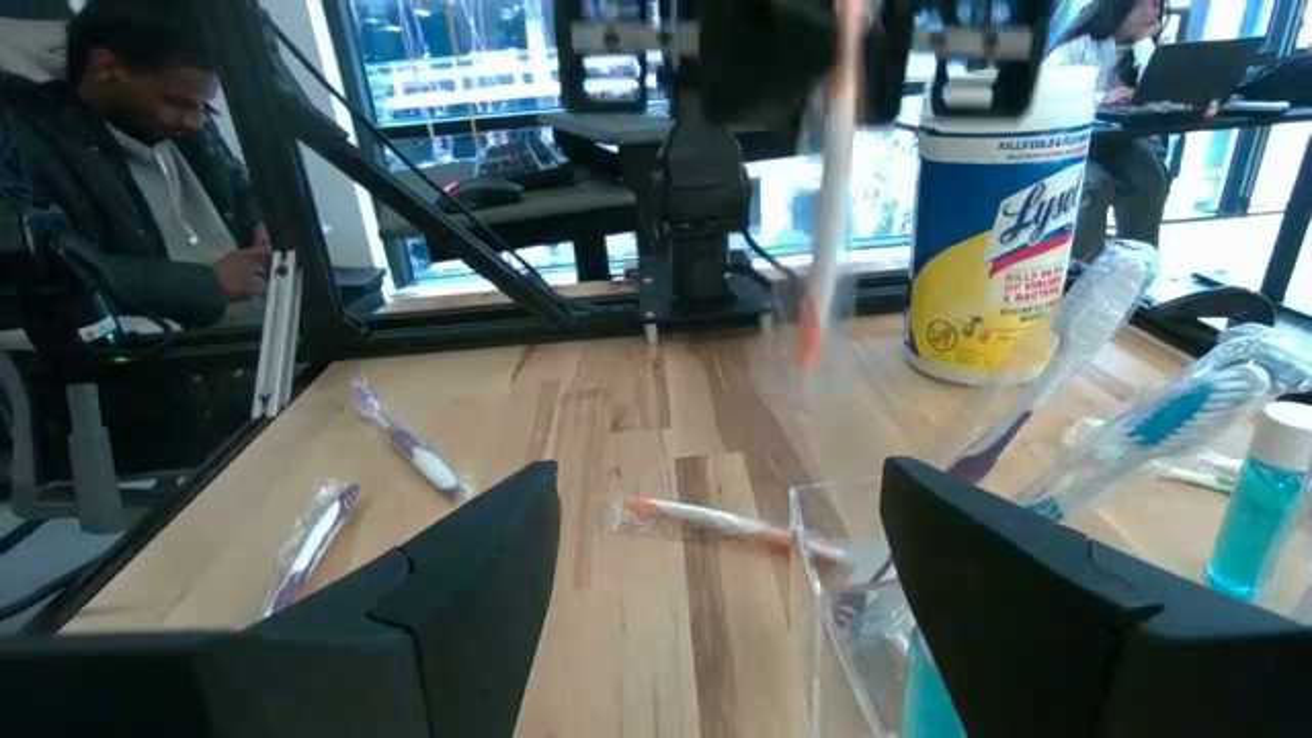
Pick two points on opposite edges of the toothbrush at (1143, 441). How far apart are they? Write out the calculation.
True span: about 1.3 cm
Edges: (1127, 411), (1153, 458)
Apparent span = sqrt((1153 - 1127)^2 + (458 - 411)^2) = 54 px
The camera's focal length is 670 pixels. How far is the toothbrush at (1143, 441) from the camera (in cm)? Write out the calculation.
Depth = focal length * true span / apparent span = 670 * 1.3 / 54 = 16.1 cm
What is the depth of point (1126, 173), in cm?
254.2
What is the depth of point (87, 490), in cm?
106.1
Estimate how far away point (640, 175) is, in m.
0.953
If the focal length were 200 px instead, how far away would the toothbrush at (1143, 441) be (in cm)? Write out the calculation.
Depth = focal length * true span / apparent span = 200 * 1.3 / 54 = 4.8 cm
